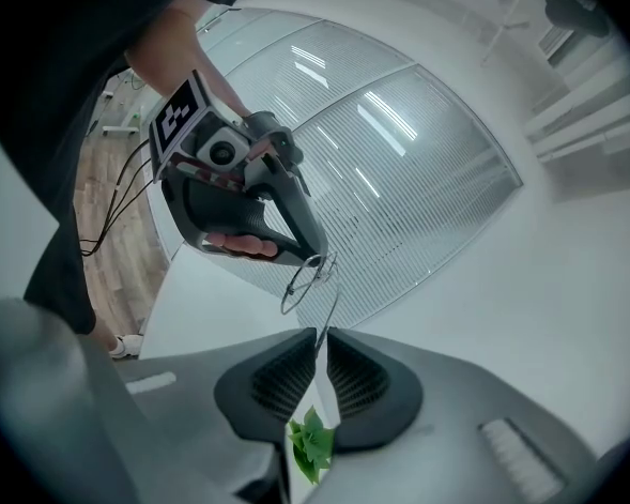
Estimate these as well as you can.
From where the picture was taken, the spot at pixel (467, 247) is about 25in away.
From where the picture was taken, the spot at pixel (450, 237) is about 27in away.
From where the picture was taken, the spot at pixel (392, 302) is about 29in away.
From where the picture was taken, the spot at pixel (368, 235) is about 31in away.
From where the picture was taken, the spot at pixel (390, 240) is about 30in away.
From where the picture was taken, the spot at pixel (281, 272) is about 35in away.
